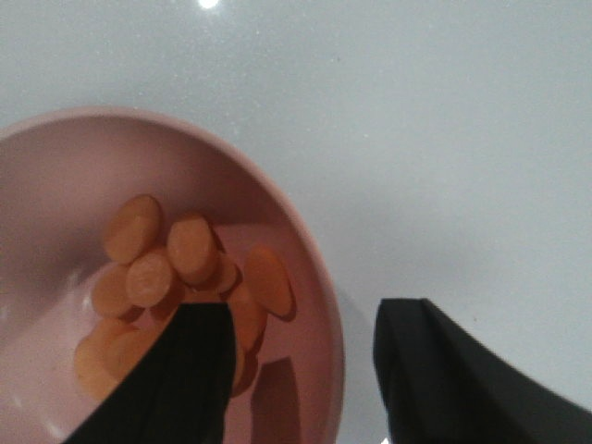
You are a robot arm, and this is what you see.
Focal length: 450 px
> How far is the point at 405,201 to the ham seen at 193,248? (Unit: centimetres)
Around 8.2 cm.
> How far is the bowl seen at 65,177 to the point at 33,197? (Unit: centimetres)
Around 1.3 cm.
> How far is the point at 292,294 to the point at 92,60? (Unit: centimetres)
Around 12.9 cm.
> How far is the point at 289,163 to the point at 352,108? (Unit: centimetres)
Around 3.3 cm.
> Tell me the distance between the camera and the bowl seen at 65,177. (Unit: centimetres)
15.5 cm.
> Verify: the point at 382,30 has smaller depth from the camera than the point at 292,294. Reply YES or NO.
NO.
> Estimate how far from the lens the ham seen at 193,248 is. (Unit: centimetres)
Maybe 16.5 cm.
